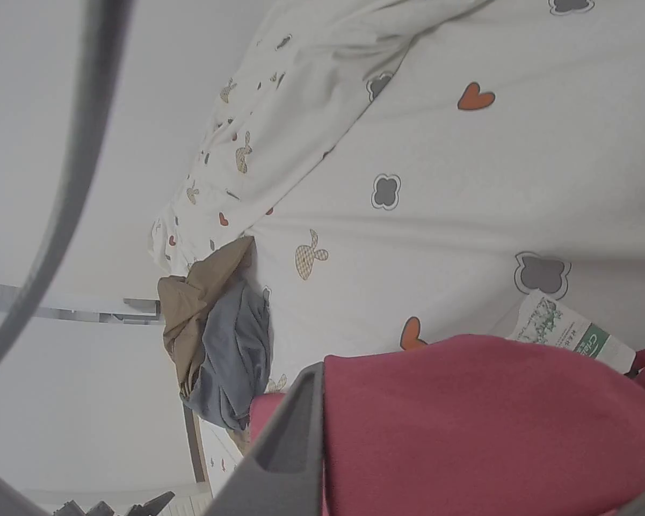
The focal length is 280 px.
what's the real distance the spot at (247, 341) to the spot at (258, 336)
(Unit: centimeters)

2.5 cm

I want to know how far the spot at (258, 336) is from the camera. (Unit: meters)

0.519 m

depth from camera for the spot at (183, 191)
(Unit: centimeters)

91.2 cm

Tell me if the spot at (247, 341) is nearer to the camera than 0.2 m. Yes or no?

no

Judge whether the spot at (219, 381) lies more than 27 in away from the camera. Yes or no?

no

